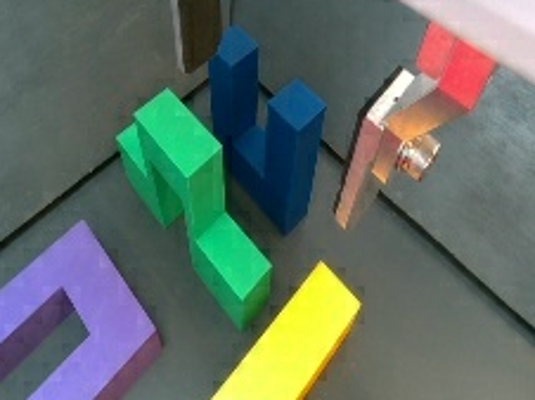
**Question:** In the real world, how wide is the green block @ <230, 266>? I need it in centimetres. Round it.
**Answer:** It measures about 4 centimetres.

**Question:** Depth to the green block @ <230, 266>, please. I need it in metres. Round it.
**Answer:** Estimated at 0.26 metres.

